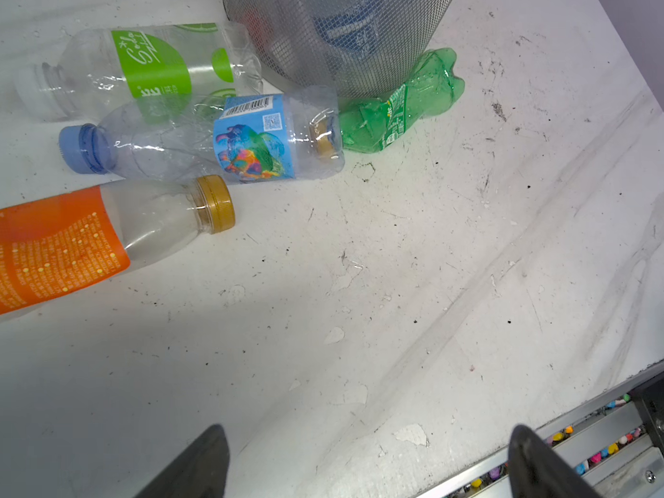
If the robot picked up the all-green bottle @ (375, 121), it would carry it to the blue-capped bottle @ (176, 137) by moving it to the left in the frame.
Horizontally in the image, the green label @ (154, 67) is, relative to the all-green bottle @ (375, 121), to the left.
Since the all-green bottle @ (375, 121) won't move, the blue label @ (250, 127) must go to the right in the image to meet it.
